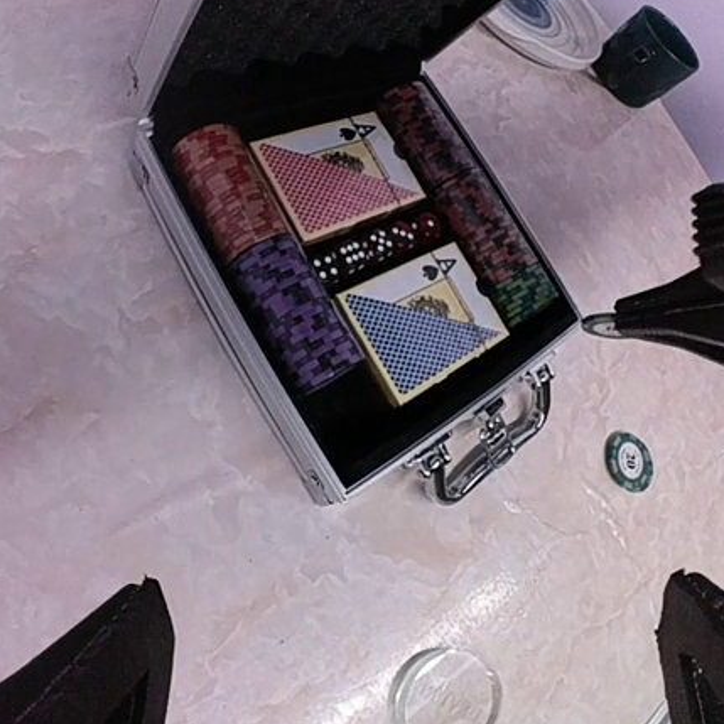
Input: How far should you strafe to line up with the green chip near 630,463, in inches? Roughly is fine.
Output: 6 in right
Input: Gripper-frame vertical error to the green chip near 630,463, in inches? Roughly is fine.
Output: 7 in down
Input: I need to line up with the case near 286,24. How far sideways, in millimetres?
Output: 59 mm left
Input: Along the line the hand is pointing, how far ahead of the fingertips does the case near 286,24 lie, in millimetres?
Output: about 243 mm
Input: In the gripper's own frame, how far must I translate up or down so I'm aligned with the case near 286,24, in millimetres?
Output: 104 mm up
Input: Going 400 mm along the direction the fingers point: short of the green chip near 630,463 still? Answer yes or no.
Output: no
